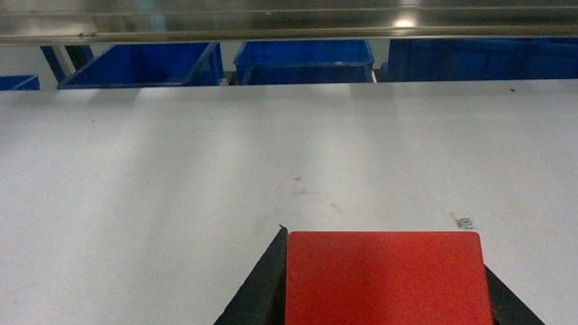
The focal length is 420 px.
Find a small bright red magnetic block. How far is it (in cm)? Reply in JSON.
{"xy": [388, 310], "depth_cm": 6.8}
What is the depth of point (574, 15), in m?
0.45
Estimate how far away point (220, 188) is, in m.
0.40
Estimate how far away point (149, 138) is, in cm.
45.7
